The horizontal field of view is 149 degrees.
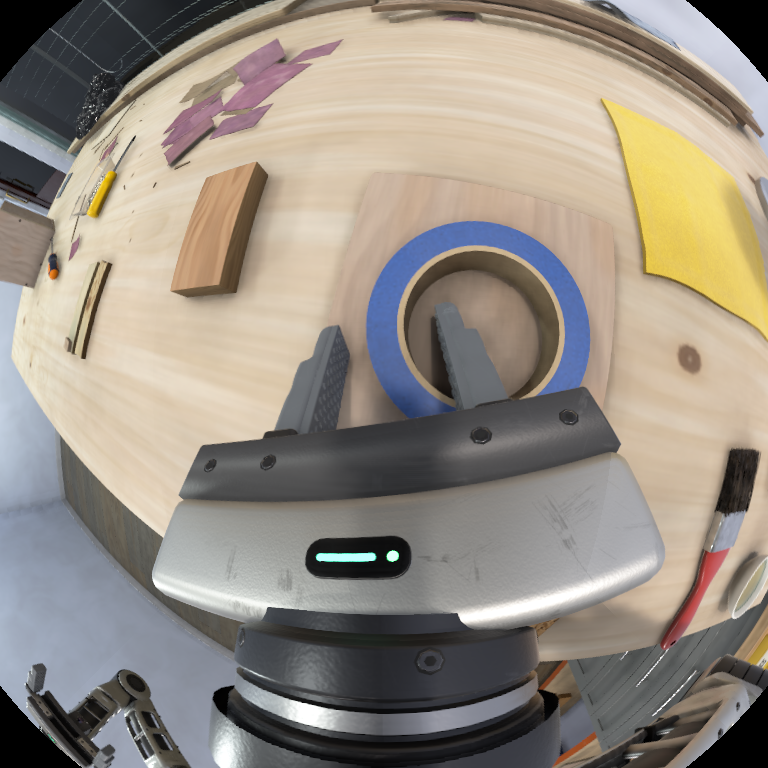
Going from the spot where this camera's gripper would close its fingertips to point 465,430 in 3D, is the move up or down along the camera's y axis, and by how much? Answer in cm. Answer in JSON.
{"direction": "down", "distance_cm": 3.8}

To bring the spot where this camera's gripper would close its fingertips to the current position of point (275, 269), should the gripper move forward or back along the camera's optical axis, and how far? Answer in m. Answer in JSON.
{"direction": "forward", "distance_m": 0.043}

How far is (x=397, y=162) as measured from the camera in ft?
0.59

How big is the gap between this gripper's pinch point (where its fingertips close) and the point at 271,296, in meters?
0.10

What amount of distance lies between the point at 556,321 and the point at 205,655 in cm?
248.5

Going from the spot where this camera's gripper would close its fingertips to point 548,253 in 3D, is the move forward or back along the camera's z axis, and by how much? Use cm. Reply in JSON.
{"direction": "back", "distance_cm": 2.7}

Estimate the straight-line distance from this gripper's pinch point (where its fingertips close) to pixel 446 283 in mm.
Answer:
44

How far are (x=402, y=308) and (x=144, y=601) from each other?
9.178ft

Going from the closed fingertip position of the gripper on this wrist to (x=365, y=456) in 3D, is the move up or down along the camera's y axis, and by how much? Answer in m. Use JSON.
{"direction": "down", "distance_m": 0.043}

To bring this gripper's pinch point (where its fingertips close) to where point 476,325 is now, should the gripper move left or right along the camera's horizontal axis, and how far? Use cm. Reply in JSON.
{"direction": "right", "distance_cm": 4.8}

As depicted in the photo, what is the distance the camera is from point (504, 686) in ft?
0.08

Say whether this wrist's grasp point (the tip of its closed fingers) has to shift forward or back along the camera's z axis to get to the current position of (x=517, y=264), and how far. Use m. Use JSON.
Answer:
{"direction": "back", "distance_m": 0.021}

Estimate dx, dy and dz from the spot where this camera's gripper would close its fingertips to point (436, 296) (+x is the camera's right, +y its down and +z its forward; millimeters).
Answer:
(26, -21, 8)

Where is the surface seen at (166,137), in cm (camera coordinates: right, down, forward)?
(-33.3, -37.7, 24.6)

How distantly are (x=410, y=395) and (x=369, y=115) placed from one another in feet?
0.83

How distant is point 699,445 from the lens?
13.2cm

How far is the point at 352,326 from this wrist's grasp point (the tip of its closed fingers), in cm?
2.7

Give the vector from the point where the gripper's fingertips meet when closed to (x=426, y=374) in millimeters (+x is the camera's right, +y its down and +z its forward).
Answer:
(20, 23, 8)

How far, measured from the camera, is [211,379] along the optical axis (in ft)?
0.66

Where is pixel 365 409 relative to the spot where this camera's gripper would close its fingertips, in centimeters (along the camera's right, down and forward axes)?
(-1.3, 4.2, 1.3)
